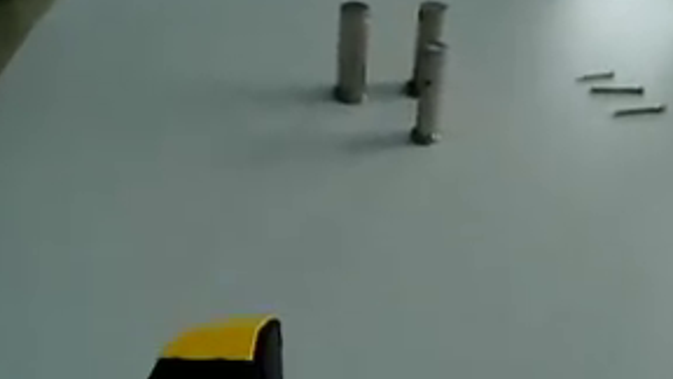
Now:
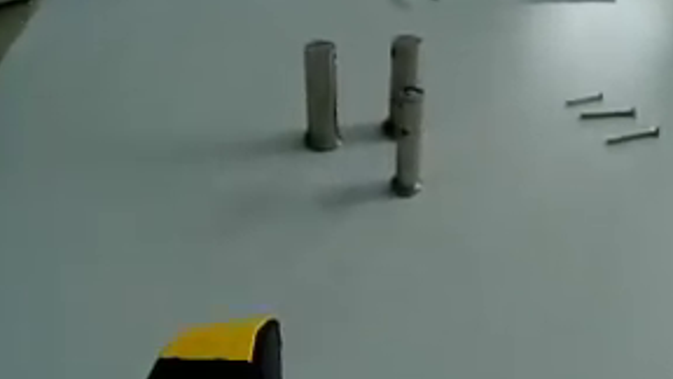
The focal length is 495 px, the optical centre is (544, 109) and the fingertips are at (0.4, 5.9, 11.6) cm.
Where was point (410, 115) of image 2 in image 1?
[433, 66]
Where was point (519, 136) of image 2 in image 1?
[536, 112]
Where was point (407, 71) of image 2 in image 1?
[433, 32]
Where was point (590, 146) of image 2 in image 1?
[601, 119]
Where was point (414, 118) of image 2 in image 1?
[437, 69]
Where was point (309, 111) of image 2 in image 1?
[339, 66]
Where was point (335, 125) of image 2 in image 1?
[362, 80]
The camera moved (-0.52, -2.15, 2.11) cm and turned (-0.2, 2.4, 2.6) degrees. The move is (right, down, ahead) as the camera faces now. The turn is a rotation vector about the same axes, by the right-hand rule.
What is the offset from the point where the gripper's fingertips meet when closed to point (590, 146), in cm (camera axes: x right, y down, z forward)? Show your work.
Match in image 1: (601, 119)
Lens distortion: small
With the camera's turn undone = (601, 119) rotated by (0.2, -2.4, -2.6) degrees = (580, 115)
Shift in y = 115 - 146 = -31 px
Pixels from centre = 115 - 109 = 6 px
Depth = (focal length * move down - pixels from centre * move ahead) / shift = (495 * (-2.15) - 6 * 2.11) / (-31) = (-1064.25 - 12.66) / (-31) = -1076.91 / (-31) = 34.7 cm
Right of the camera = (x - centre x) * depth / focal length = (590 - 544) * 34.7 / 495 = 3.2 cm
Down from the camera = (y - centre y) * depth / focal length = (146 - 109) * 34.7 / 495 = 2.6 cm
Offset = (right, down, depth) - fingertips = (3.2, 2.6, 34.7) - (0.4, 5.9, 11.6) = (2.8, -3.3, 23.1) cm
Between the fingers? no
